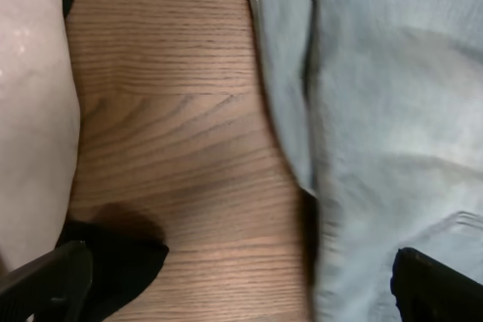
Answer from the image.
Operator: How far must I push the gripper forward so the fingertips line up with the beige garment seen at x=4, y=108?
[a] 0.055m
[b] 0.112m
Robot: b
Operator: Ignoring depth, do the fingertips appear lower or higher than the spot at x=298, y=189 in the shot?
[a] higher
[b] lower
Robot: b
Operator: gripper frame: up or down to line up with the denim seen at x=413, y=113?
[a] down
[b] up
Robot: a
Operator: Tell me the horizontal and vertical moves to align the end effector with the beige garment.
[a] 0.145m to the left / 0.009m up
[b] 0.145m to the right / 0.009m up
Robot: a
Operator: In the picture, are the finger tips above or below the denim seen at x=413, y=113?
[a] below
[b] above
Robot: a
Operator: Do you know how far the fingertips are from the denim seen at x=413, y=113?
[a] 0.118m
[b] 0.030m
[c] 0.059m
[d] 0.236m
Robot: d
